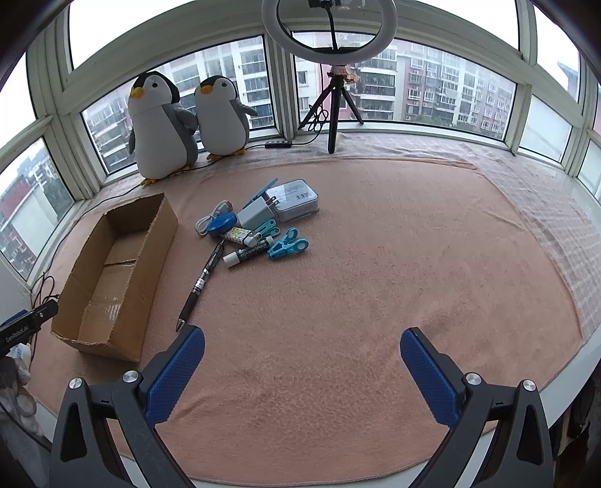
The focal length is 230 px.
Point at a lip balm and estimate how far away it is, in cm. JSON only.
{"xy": [263, 244], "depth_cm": 30.3}
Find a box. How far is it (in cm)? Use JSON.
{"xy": [105, 300], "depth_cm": 27.0}
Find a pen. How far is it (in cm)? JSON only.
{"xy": [218, 251], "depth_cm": 30.9}
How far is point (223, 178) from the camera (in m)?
0.455
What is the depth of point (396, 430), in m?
0.162
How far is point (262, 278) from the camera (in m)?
0.285
